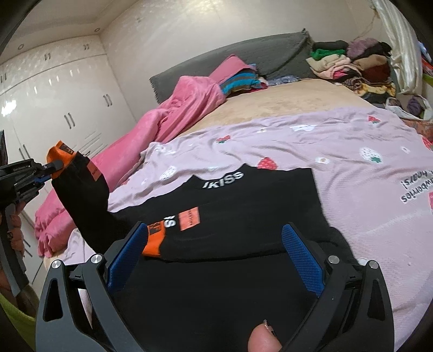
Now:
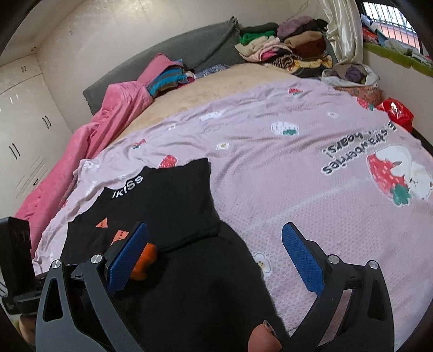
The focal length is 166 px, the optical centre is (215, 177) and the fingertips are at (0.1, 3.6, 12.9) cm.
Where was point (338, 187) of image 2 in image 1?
[411, 214]
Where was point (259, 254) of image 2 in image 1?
[362, 259]
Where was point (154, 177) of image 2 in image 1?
[259, 176]
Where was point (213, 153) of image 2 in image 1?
[315, 165]
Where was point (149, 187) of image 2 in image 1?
[254, 185]
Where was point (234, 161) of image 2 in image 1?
[336, 177]
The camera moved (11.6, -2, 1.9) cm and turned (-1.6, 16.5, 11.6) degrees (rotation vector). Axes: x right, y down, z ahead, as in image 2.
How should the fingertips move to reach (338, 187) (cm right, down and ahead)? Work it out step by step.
In image 1: (411, 214)
Lens distortion: too large to triangulate
Estimated depth ≈ 18.8 cm
Right of the camera ≈ 17.6 cm
Down from the camera ≈ 1.4 cm
Offset = (right, down, depth) - fingertips = (17.6, 1.4, 18.8) - (0.1, 3.6, 12.9) = (17.5, -2.2, 5.9) cm
Between the fingers? no
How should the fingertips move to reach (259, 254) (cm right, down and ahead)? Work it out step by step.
In image 1: (362, 259)
Lens distortion: too large to triangulate
Estimated depth ≈ 16.9 cm
Right of the camera ≈ 5.0 cm
Down from the camera ≈ 8.7 cm
Offset = (right, down, depth) - fingertips = (5.0, 8.7, 16.9) - (0.1, 3.6, 12.9) = (4.9, 5.1, 4.0) cm
Between the fingers? no
